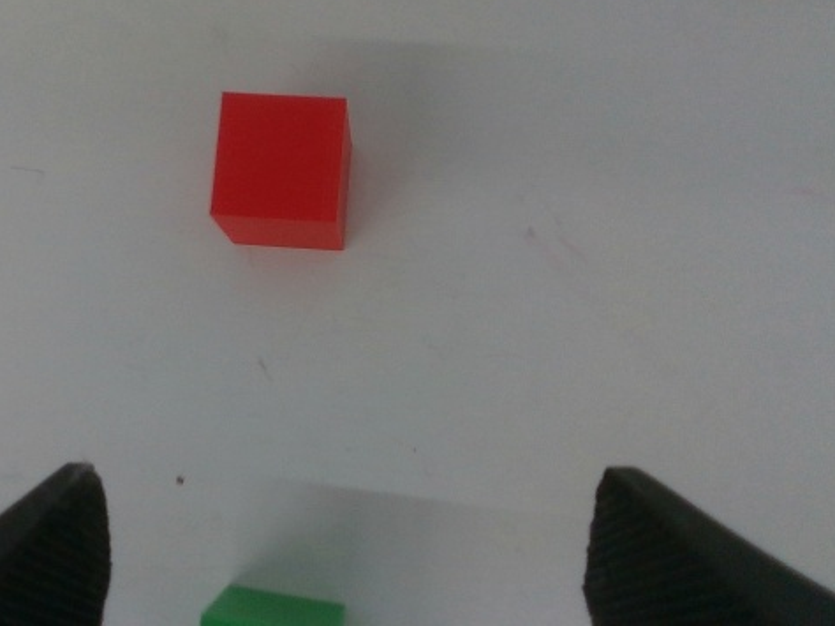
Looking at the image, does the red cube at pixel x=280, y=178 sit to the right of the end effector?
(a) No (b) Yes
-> a
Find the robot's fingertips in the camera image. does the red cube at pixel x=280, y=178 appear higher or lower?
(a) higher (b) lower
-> a
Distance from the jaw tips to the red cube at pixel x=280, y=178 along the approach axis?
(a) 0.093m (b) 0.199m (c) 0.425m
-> b
